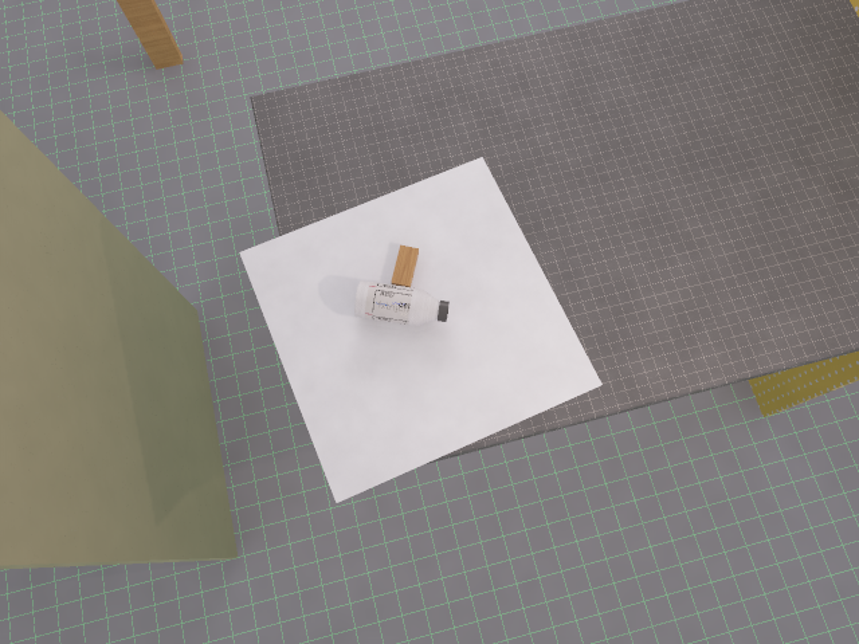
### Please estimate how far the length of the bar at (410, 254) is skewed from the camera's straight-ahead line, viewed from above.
About 13 degrees.

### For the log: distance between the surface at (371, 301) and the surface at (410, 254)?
About 4.2 inches.

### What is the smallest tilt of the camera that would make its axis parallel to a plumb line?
About 18 degrees.

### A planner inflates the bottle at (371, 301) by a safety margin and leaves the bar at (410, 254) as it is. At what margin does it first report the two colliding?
About 0.3 inches.

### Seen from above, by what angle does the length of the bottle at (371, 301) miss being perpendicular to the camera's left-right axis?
About 80 degrees.

